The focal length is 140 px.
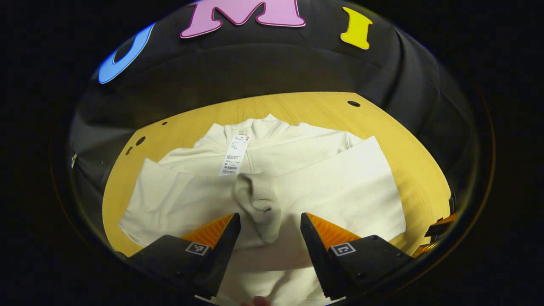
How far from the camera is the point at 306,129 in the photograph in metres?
0.294

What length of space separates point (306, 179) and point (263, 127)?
0.571 ft

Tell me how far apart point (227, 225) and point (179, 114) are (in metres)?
0.559

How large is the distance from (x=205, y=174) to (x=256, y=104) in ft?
1.050

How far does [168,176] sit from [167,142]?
194 millimetres

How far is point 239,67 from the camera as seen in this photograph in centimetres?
33.3

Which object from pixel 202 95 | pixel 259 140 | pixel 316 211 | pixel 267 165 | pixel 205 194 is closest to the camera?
pixel 316 211

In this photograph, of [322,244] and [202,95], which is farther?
[202,95]

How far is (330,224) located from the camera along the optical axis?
108mm

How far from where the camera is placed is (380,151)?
8.00 inches

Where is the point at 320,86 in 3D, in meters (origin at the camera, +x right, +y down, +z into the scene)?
(0.198, -0.319, 0.455)

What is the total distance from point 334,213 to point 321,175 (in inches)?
2.96

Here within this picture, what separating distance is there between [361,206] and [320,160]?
0.380 ft

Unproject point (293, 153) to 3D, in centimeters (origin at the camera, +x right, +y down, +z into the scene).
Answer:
(4.3, -0.7, 25.3)

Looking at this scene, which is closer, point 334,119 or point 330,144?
point 330,144

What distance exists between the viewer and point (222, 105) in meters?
0.451

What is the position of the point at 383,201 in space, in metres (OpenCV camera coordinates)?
(0.172, 0.079, 0.144)

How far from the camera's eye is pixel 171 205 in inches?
6.36

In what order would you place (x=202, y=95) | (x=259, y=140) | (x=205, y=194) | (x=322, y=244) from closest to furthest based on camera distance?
1. (x=322, y=244)
2. (x=205, y=194)
3. (x=259, y=140)
4. (x=202, y=95)

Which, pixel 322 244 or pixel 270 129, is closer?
pixel 322 244

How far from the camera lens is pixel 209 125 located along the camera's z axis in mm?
364

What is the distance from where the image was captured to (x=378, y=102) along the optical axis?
0.453 m

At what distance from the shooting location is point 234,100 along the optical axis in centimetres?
46.6
